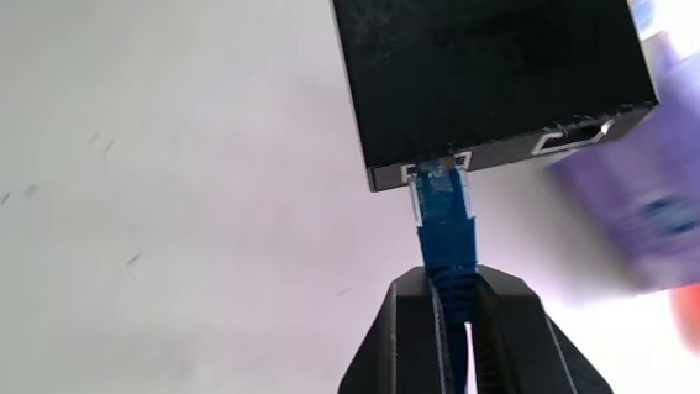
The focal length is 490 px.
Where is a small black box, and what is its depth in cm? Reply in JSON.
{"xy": [493, 59], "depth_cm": 9.0}
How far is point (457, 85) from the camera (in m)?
0.090
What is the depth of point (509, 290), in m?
0.087
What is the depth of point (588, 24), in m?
0.088
